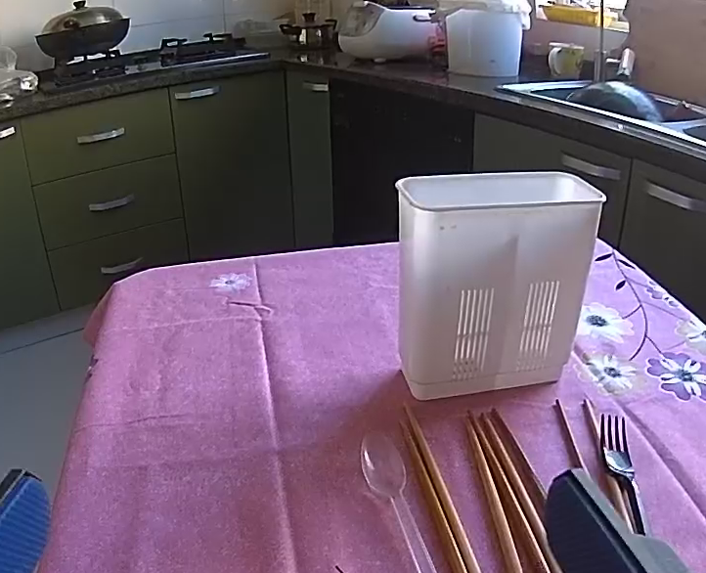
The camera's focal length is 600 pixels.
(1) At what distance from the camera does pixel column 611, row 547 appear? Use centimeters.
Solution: It's about 8.7 cm away.
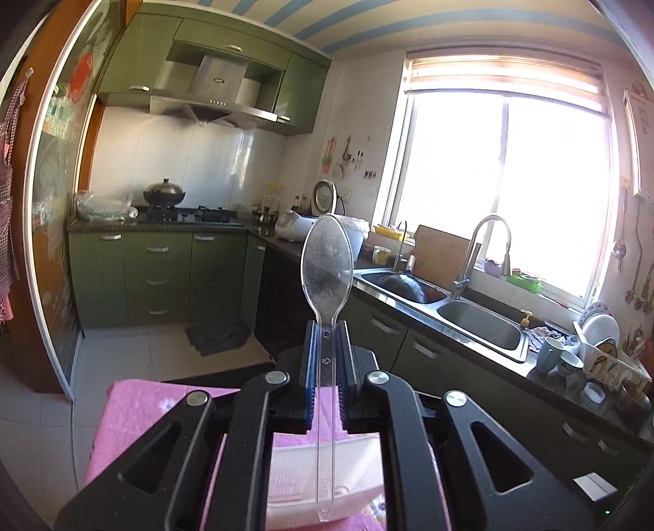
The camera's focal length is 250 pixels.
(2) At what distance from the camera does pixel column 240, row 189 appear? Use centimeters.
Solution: It's about 207.5 cm away.
